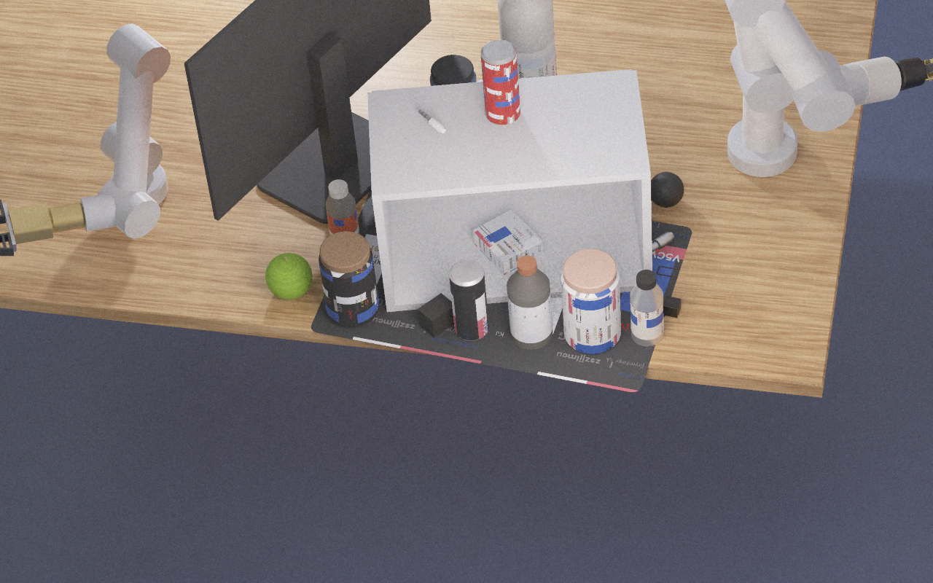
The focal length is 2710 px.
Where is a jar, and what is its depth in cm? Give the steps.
Position in the image: (348, 279)
Edge pixels: (341, 231), (355, 327)
Size in the image = √((355 − 341)² + (327 − 231)²) = 97 px
Physical size ≈ 15.4 cm
Depth = focal length × physical size / size in the image = 2710 × 15.4 / 97 = 430.2 cm
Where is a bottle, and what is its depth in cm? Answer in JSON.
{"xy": [646, 310], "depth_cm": 405.1}
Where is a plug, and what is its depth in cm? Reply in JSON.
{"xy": [433, 122], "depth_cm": 407.6}
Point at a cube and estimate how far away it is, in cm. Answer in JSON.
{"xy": [672, 307], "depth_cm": 413.4}
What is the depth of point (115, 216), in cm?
416.0
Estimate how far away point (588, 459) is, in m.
4.898
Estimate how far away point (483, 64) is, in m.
3.995
